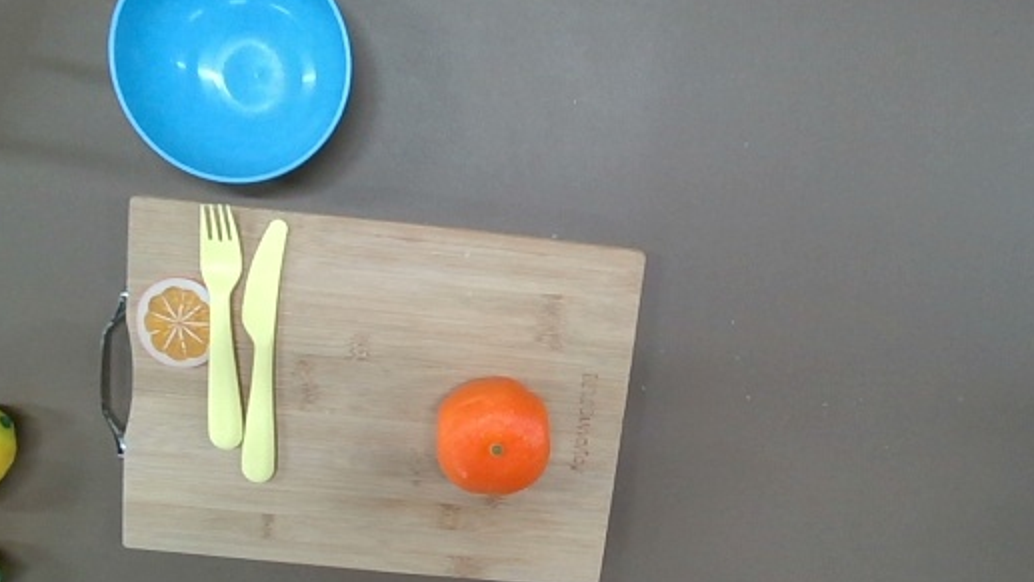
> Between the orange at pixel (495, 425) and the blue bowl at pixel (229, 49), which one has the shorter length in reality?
The orange
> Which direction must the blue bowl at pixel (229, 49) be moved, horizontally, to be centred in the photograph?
Right
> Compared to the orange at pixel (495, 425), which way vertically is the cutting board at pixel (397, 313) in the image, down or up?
Up
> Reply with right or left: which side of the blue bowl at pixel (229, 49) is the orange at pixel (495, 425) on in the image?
Right
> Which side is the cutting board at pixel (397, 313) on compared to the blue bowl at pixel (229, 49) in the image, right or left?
Right
